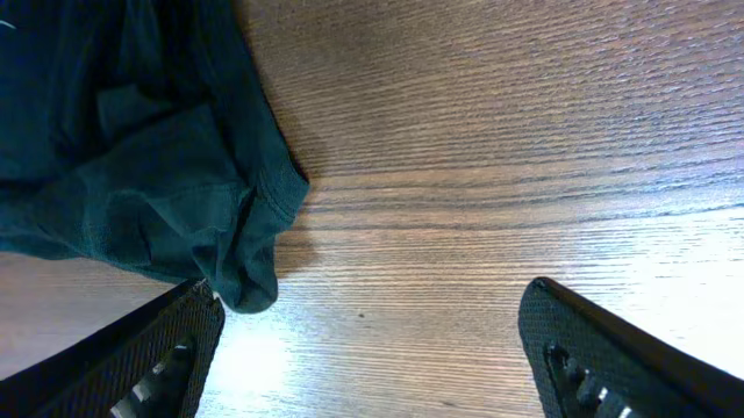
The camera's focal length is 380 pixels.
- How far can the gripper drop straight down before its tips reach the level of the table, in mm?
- The tips are 95 millimetres up.
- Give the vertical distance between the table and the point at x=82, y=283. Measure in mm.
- Its height is 0 millimetres.
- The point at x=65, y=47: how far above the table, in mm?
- It's 16 millimetres up.
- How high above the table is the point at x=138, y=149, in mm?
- Its height is 36 millimetres.
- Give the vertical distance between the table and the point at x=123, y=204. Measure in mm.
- It's 43 millimetres up.
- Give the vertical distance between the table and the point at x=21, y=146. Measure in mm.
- It's 17 millimetres up.
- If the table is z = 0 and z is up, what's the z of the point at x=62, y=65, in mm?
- Its height is 17 millimetres.
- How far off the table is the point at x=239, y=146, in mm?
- It's 15 millimetres up.
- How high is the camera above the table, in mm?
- The camera is at 172 millimetres.
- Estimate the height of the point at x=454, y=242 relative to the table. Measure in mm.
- It's 0 millimetres up.
